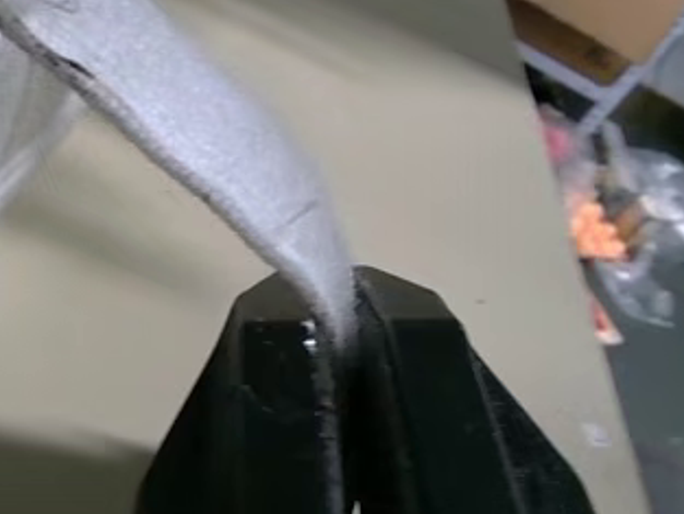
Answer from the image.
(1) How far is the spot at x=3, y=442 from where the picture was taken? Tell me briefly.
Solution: That's 0.112 m.
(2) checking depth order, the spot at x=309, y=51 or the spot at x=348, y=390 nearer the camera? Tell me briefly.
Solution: It's the spot at x=348, y=390.
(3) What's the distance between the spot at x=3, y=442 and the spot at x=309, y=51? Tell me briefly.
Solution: 0.155 m or so.
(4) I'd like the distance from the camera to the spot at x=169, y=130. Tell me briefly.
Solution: I'd estimate 0.070 m.
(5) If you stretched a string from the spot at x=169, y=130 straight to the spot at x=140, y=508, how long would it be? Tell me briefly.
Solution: It's about 0.030 m.
